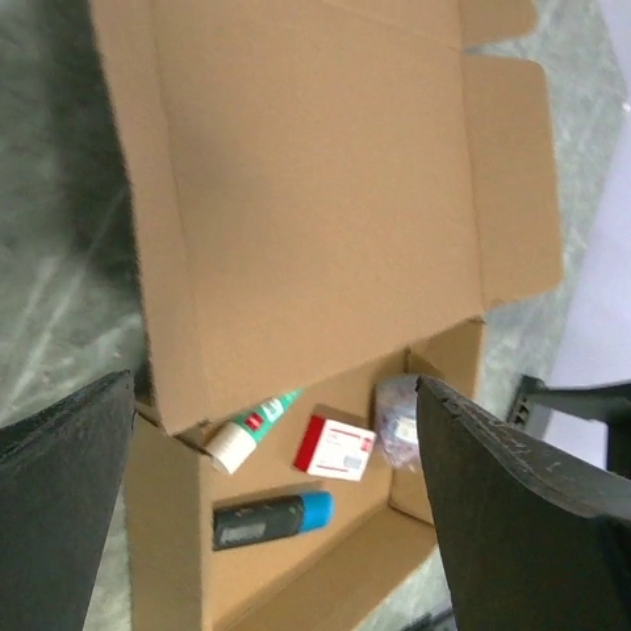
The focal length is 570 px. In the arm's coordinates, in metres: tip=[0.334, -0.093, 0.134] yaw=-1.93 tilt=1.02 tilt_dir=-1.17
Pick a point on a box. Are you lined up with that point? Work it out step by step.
Box: pixel (338, 150)
Spot straight below the gripper: (157, 346)
Gap right in the image ≈ 0.134 m
Gap up in the image ≈ 0.063 m
Image right, in the arm's axes = (cos(yaw), sin(yaw)) = (cos(-1.93), sin(-1.93)) = (-0.352, -0.936)
Image up, in the arm's axes = (-sin(yaw), cos(yaw)) = (0.936, -0.352)
Move = gap right * image right + gap up * image up = 0.134 * (-0.352, -0.936) + 0.063 * (0.936, -0.352) = (0.012, -0.148) m
New position = tip + move = (0.334, -0.093) + (0.012, -0.148) = (0.346, -0.241) m
Length of the move = sqrt(0.012^2 + (-0.148)^2) = 0.148 m
Lined up (within 0.02 m)? 0.148 >= 0.02, so no
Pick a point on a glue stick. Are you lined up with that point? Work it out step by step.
Glue stick: pixel (230, 447)
Spot straight below the gripper: (157, 346)
Gap right in the image ≈ 0.083 m
Gap up in the image ≈ -0.088 m
Image right, in the arm's axes = (cos(yaw), sin(yaw)) = (cos(-1.93), sin(-1.93)) = (-0.352, -0.936)
Image up, in the arm's axes = (-sin(yaw), cos(yaw)) = (0.936, -0.352)
Move = gap right * image right + gap up * image up = 0.083 * (-0.352, -0.936) + (-0.088) * (0.936, -0.352) = (-0.112, -0.047) m
New position = tip + move = (0.334, -0.093) + (-0.112, -0.047) = (0.222, -0.140) m
Length of the move = sqrt((-0.112)^2 + (-0.047)^2) = 0.121 m
Lined up (within 0.02 m)? 0.121 >= 0.02, so no
